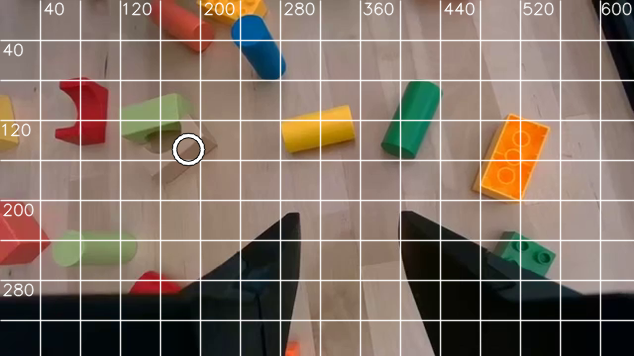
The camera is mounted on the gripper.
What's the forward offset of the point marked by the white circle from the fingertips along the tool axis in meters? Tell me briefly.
0.185 m forward.
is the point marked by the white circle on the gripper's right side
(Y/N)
N
